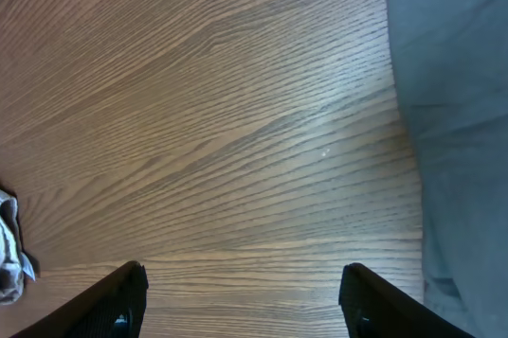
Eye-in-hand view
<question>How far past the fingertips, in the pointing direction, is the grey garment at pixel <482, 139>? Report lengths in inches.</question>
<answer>Roughly 4.8 in</answer>
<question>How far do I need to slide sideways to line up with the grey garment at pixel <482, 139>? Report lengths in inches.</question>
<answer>Right by 6.3 in</answer>
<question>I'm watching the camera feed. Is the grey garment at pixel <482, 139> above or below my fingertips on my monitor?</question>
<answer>Above</answer>
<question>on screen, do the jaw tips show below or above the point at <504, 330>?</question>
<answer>Above</answer>
